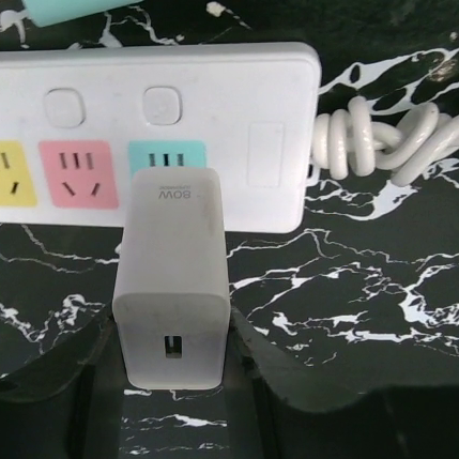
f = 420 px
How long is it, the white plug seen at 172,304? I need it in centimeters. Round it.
Somewhere around 7 centimeters.
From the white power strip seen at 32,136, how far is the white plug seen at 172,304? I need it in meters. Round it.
approx 0.12 meters
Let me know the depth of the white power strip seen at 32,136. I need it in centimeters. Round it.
Maybe 18 centimeters.
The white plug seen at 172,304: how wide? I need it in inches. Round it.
Roughly 1 inch.
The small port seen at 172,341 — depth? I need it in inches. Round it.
Close to 5 inches.
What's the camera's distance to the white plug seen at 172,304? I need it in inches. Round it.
Depth: 4 inches.
